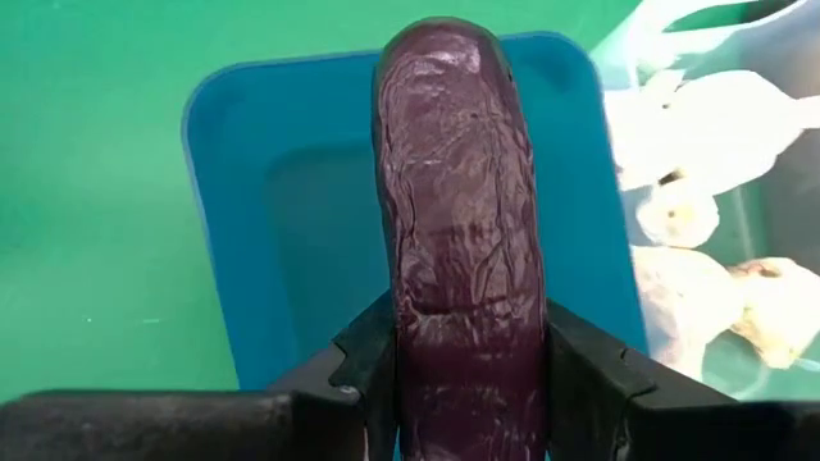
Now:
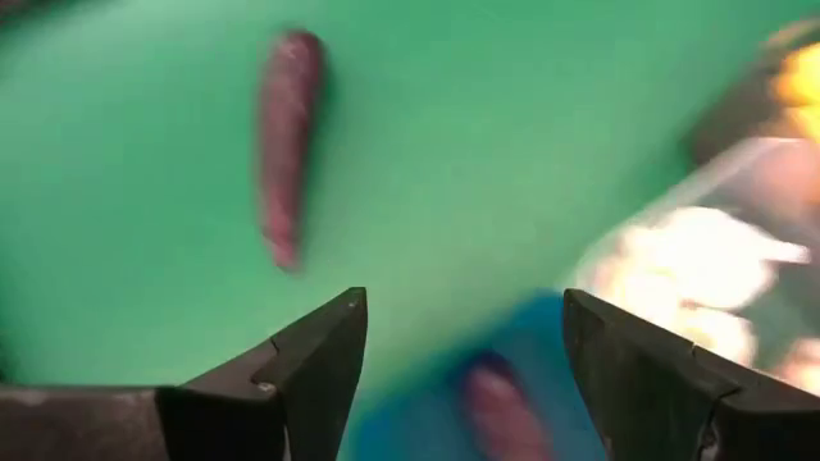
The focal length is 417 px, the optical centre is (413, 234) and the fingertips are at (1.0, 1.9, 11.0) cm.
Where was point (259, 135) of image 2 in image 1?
out of view
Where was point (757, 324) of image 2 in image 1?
[722, 212]
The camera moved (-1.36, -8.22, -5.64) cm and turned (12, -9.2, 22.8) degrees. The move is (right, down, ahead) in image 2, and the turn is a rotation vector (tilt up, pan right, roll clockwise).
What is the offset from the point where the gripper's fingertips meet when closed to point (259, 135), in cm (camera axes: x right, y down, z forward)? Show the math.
Same point in image 1: out of view, so can't triangulate
Depth ≈ 27.9 cm
Right of the camera = (x − centre x) × depth ÷ focal length = (259 − 413) × 27.9 ÷ 417 = -10.3 cm
Down from the camera = (y − centre y) × depth ÷ focal length = (135 − 234) × 27.9 ÷ 417 = -6.6 cm
From the fingertips = (right, down, depth) − fingertips = (-10.3, -6.6, 27.9) − (1.0, 1.9, 11.0) = (-11.3, -8.5, 16.9) cm
Between the fingers? no
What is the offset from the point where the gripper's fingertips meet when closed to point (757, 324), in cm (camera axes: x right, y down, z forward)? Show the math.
Same point in image 1: (722, 212)
Lens distortion: small
With the camera's turn undone = (722, 212) rotated by (-12, 9.2, -22.8) degrees = (810, 153)
Disparity in y = 153 − 324 = -171 px
Pixels from centre = 153 − 234 = -81 px
Depth = (focal length × move down − pixels from centre × move ahead) ÷ disparity = (417 × (-8.22) − (-81) × (-5.64)) ÷ (-171) = (-3427.74 − 456.84) ÷ (-171) = -3884.58 ÷ (-171) = 22.7 cm
Right of the camera ≈ 19.0 cm
Down from the camera ≈ 5.0 cm
From the fingertips = (right, down, depth) − fingertips = (19.0, 5.0, 22.7) − (1.0, 1.9, 11.0) = (18.0, 3.1, 11.7) cm
Between the fingers? no
